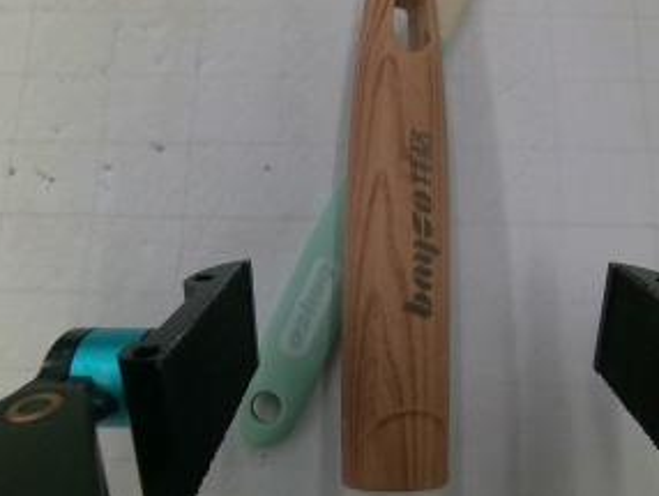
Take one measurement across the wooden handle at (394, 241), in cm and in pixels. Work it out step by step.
True span ≈ 2.1 cm
Endpoints: (346, 241), (448, 241)
Span in pixels = 448 − 346 = 102 px
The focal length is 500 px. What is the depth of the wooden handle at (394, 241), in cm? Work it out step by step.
Depth = focal length × true span ÷ span in pixels = 500 × 2.1 ÷ 102 = 10.3 cm
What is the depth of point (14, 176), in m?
0.130
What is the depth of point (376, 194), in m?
0.101
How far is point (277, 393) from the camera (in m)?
0.113
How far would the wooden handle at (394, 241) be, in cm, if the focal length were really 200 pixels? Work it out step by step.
Depth = focal length × true span ÷ span in pixels = 200 × 2.1 ÷ 102 = 4.1 cm
